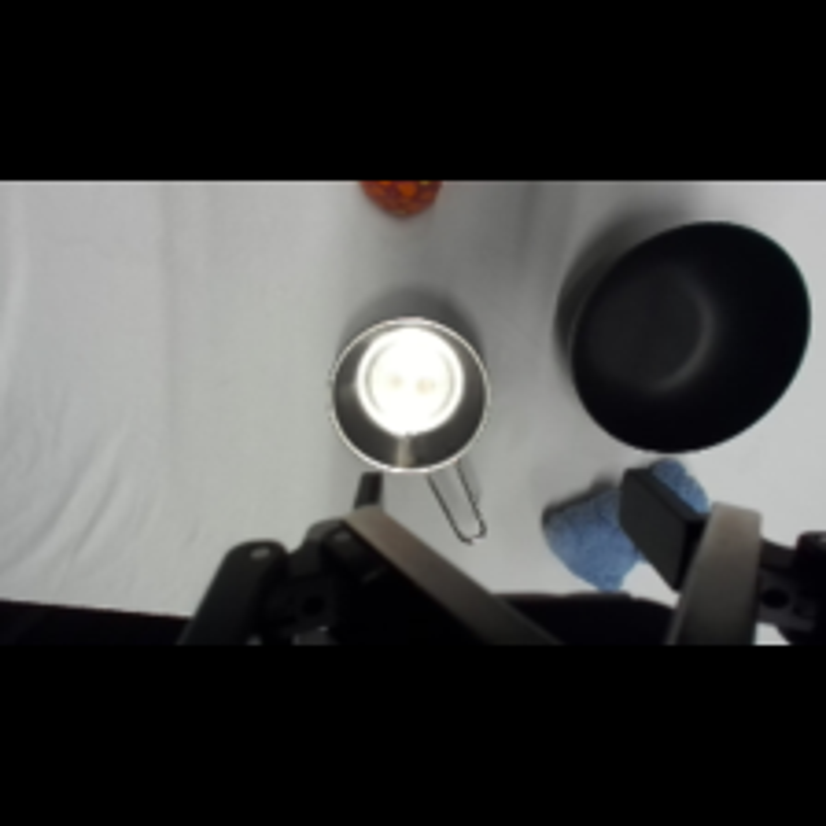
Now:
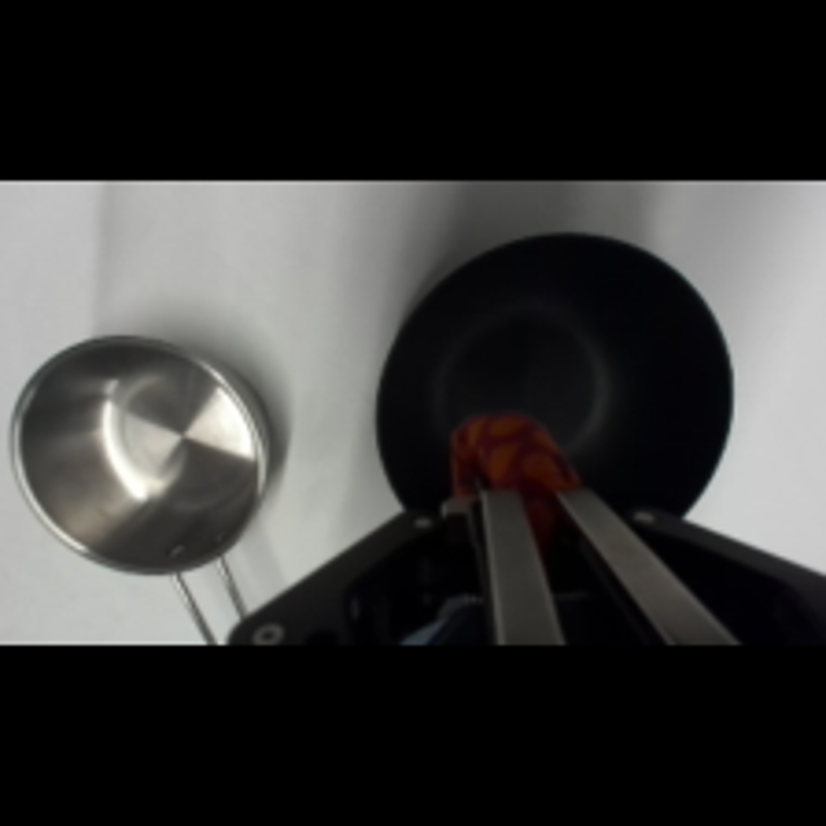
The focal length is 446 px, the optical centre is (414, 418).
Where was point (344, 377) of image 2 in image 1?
[520, 332]
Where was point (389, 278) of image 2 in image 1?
[551, 259]
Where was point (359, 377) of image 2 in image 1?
[530, 331]
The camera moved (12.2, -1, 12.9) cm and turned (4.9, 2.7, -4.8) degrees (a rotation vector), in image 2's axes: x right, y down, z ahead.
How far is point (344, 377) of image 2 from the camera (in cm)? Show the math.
In image 1: (520, 332)
Lens distortion: small
Corrected for the turn = (520, 332) rotated by (-4.9, -2.7, 4.8) degrees = (502, 380)
Shift in x = 502 - 344 = 158 px
Pixels from centre = 502 - 414 = 88 px
Depth = (focal length * move right - pixels from centre * move ahead) / shift = (446 * 12.2 - 88 * 12.9) / 158 = (5441.2 - 1135.2) / 158 = 4306 / 158 = 27.3 cm
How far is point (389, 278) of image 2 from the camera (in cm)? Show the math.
In image 1: (551, 259)
Lens distortion: small
Corrected for the turn = (551, 259) rotated by (-4.9, -2.7, 4.8) degrees = (536, 313)
Shift in x = 536 - 389 = 147 px
Pixels from centre = 536 - 414 = 122 px
Depth = (focal length * move right - pixels from centre * move ahead) / shift = (446 * 12.2 - 122 * 12.9) / 147 = (5441.2 - 1573.8) / 147 = 3867.4 / 147 = 26.3 cm
